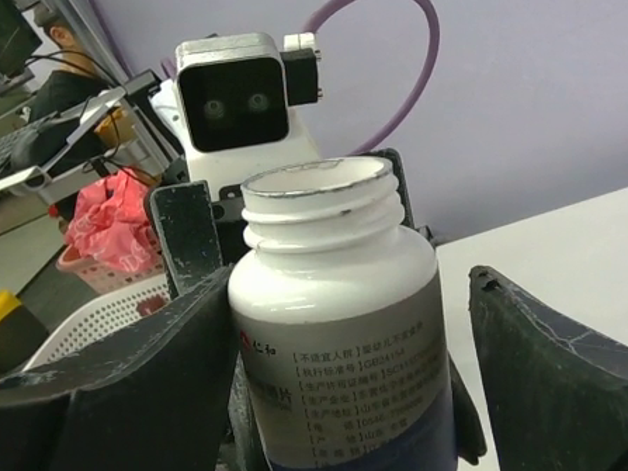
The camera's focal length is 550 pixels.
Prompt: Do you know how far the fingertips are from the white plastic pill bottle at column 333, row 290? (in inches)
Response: Looks like 1.5 in.

